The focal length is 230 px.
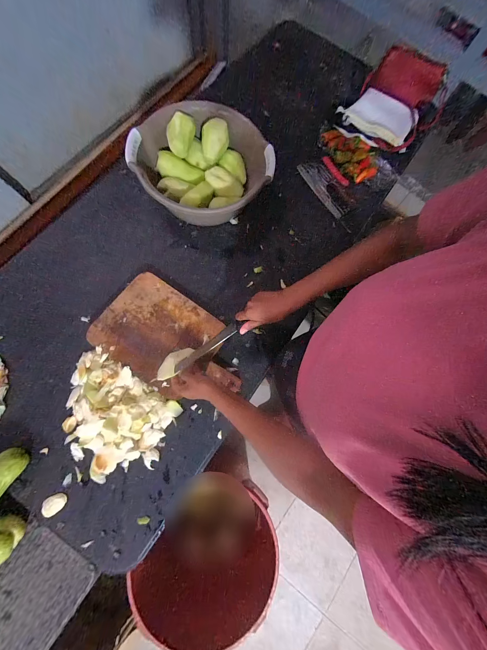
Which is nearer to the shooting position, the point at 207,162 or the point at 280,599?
the point at 207,162

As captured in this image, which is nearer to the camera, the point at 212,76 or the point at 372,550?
the point at 372,550

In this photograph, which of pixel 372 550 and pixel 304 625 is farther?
pixel 304 625

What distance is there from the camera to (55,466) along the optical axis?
53.1cm

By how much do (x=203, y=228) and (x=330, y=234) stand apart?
0.41m

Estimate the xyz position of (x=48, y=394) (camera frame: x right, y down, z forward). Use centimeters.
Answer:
(-48.2, 17.3, 57.3)

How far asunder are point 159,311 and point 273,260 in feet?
1.22

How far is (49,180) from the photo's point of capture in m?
1.19

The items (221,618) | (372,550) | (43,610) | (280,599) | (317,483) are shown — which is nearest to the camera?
(372,550)

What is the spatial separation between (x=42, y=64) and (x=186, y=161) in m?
0.76

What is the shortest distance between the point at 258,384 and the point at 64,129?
4.968 ft

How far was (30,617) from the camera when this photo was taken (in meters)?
0.49

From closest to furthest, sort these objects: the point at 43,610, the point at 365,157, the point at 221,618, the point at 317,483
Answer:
the point at 317,483, the point at 43,610, the point at 221,618, the point at 365,157

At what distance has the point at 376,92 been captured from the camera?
87.4 cm

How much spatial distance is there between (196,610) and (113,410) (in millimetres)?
705

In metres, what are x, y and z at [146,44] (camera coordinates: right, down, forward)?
(-0.395, -1.145, 0.972)

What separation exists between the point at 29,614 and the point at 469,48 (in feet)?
6.78

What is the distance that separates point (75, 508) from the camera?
524 millimetres

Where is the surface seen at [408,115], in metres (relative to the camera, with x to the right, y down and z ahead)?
(0.612, -0.777, 0.881)

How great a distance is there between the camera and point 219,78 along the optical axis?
4.289 feet

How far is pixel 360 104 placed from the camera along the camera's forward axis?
2.847 feet

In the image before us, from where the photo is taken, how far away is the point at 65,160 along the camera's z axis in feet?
3.88

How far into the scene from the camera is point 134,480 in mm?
543
